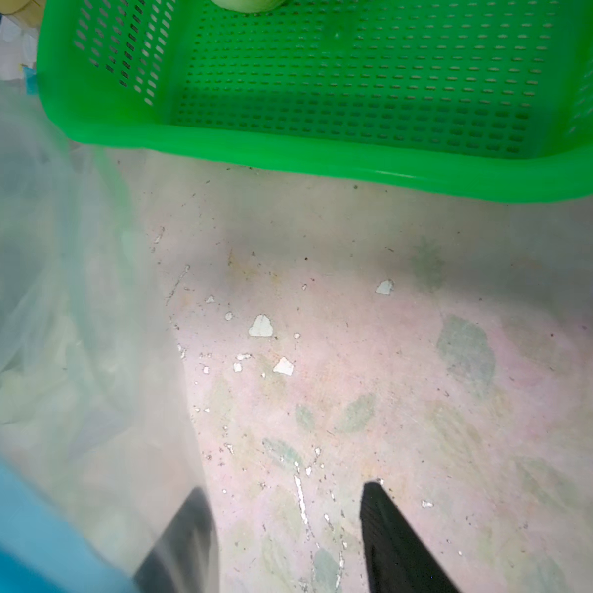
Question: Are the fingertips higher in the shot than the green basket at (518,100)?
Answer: no

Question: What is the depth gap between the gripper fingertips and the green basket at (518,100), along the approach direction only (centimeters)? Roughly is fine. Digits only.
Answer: 18

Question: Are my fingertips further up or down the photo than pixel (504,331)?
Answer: down

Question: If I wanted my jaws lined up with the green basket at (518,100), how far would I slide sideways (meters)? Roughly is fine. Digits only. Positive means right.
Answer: +0.15

